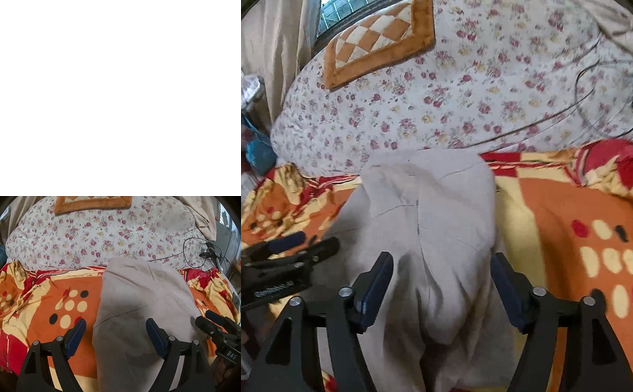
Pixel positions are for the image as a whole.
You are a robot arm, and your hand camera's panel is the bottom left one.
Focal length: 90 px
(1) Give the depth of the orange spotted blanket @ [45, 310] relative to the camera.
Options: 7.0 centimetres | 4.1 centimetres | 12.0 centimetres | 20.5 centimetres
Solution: 20.5 centimetres
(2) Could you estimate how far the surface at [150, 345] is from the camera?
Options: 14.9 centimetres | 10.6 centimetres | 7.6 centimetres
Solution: 10.6 centimetres
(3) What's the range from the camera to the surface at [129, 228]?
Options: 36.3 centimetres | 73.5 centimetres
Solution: 36.3 centimetres
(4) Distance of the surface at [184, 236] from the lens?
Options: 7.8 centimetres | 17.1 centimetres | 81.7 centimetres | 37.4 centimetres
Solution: 37.4 centimetres
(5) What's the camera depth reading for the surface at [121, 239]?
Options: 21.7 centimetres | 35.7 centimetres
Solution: 35.7 centimetres
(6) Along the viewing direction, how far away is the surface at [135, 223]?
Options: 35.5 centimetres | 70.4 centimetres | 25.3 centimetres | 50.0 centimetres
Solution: 35.5 centimetres
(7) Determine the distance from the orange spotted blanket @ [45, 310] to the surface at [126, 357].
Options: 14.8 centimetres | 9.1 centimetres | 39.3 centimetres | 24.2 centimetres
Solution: 24.2 centimetres
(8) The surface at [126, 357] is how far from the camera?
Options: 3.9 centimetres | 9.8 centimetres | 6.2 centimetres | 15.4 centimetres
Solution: 9.8 centimetres
